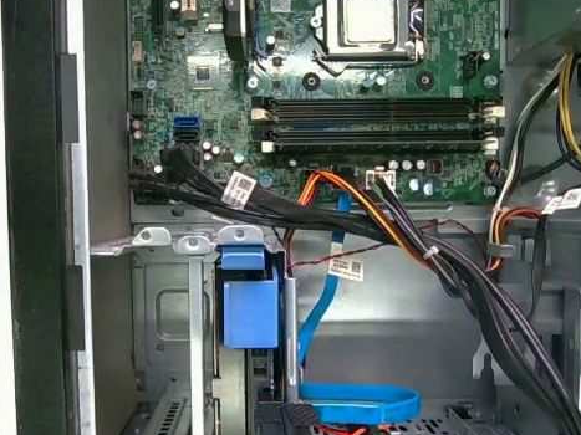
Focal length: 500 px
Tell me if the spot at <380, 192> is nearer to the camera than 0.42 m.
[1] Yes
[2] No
[1] Yes
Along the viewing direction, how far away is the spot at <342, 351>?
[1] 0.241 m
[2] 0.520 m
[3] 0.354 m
[3] 0.354 m
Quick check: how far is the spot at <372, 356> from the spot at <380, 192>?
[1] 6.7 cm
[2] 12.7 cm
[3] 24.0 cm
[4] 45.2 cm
[2] 12.7 cm
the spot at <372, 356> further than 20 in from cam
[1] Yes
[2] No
[2] No
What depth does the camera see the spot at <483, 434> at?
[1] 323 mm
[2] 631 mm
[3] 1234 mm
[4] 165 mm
[1] 323 mm
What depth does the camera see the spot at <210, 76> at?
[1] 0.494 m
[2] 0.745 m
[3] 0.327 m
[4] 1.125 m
[3] 0.327 m
